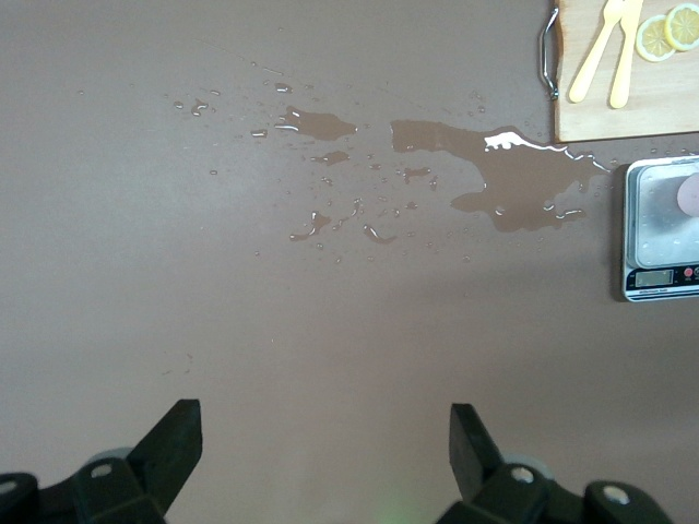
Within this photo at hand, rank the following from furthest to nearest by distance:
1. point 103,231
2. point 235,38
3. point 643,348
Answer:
point 643,348
point 103,231
point 235,38

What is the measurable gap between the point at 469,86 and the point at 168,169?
1.423 feet

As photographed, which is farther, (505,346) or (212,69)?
(505,346)

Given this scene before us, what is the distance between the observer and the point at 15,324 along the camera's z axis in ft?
2.050

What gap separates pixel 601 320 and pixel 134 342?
70.9cm

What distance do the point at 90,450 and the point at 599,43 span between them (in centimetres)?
95.3

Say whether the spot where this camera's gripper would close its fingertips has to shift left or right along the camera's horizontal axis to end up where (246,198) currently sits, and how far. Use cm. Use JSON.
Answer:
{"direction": "left", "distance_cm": 14.1}

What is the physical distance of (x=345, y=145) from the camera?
1.940 ft

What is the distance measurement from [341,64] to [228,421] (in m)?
0.554

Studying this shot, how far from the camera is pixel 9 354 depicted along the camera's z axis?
2.074 ft

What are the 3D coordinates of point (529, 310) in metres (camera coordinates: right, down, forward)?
(0.266, 0.066, 0.638)

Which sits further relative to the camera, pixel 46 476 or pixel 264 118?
pixel 46 476

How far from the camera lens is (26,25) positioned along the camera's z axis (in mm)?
557

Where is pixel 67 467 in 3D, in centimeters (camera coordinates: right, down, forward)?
(-45.4, 32.0, 66.7)

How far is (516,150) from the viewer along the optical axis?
23.47 inches

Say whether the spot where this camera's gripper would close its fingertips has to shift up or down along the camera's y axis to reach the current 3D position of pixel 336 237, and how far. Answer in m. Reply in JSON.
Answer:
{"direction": "up", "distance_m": 0.105}

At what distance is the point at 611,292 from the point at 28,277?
2.837 ft

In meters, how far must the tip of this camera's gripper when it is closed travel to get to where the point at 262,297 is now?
0.479

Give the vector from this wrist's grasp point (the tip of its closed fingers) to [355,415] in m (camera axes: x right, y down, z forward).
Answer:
(0.014, 0.171, 0.498)

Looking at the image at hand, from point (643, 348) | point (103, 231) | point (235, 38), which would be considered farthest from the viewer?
point (643, 348)

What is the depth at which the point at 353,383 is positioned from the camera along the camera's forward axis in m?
0.653

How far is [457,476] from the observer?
13.9 cm

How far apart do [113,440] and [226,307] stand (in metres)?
0.288

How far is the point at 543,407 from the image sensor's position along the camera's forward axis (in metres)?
0.665

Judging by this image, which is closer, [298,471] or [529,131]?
[529,131]

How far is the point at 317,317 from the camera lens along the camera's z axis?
2.079 feet

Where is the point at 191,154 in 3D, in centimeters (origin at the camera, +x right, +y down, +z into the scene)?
(-22.5, -15.7, 58.9)
